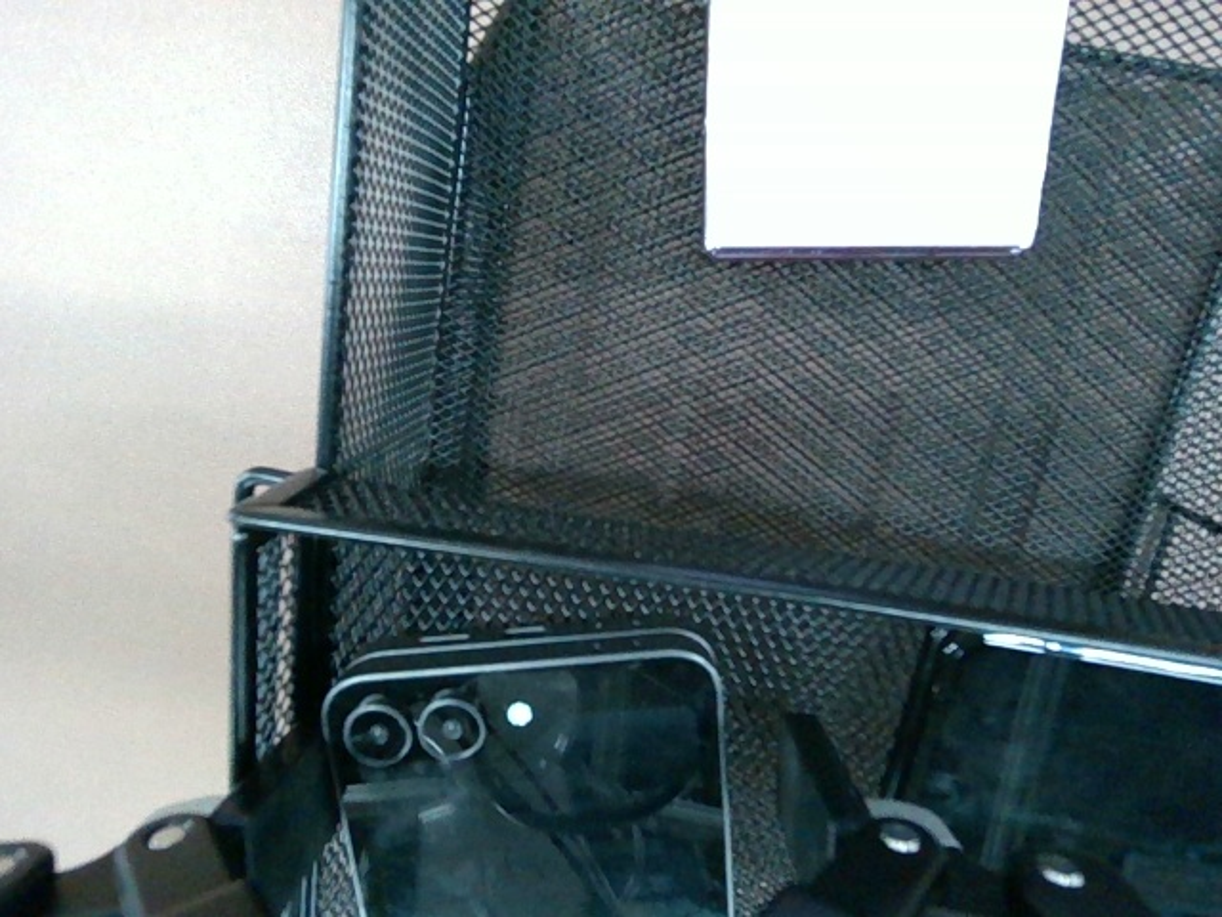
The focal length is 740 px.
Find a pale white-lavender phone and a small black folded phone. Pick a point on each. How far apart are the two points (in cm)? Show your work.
Pale white-lavender phone: at (879, 127), depth ≈ 16.1 cm
Small black folded phone: at (537, 782), depth ≈ 13.7 cm
Gap in the image plane ≈ 15.2 cm
Depth gap = 16.1 - 13.7 = 2.4 cm
Distance = √(gap in the image plane² + depth gap²) = √(15.2² + 2.4²) = 15.4 cm
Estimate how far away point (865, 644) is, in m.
0.146
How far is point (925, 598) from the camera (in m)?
0.117
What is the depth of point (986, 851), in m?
0.139
